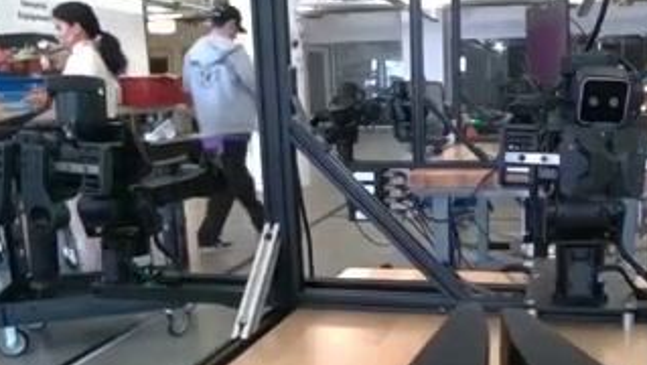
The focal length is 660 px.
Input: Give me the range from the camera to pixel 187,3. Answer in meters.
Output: That's 5.196 meters.
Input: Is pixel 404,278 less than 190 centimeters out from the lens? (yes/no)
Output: yes
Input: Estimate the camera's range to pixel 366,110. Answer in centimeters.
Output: About 243.3 centimeters.
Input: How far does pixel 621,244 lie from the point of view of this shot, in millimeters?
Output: It's roughly 709 millimeters from the lens.
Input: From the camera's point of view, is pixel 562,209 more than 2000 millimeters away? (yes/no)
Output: no
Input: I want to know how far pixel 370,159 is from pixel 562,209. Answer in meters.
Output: My estimate is 1.591 meters.
